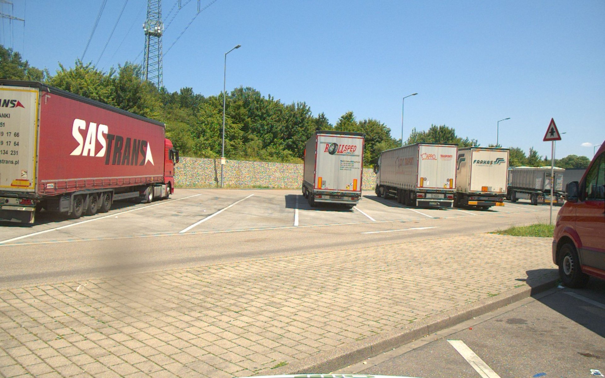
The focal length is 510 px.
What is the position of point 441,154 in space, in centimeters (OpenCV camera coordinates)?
(849, -191, 3211)

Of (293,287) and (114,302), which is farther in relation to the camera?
(293,287)

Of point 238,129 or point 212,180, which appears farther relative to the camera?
point 238,129

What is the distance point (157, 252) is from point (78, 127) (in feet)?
27.4

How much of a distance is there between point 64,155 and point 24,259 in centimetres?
738

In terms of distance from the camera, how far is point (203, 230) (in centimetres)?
1622

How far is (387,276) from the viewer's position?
26.1 feet

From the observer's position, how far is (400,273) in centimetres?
825

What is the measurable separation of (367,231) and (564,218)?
28.0 feet

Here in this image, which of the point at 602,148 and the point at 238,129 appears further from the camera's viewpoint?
the point at 238,129

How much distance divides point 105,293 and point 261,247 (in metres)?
5.71

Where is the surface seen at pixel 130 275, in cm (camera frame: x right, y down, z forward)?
(-251, 121, 722)

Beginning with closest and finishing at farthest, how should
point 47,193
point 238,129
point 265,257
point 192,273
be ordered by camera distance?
1. point 192,273
2. point 265,257
3. point 47,193
4. point 238,129

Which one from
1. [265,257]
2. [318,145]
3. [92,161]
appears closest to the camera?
[265,257]

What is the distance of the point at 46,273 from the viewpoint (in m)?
8.04

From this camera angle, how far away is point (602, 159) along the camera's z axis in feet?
24.2

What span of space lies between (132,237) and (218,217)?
666 cm

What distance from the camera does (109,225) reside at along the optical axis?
53.7 feet

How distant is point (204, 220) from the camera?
1924cm

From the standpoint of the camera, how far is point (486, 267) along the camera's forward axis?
9.07 metres

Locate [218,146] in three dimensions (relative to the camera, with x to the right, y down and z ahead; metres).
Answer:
(-9.08, -3.91, 52.10)

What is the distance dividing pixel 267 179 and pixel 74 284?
46.3 m

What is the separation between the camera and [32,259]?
9711mm
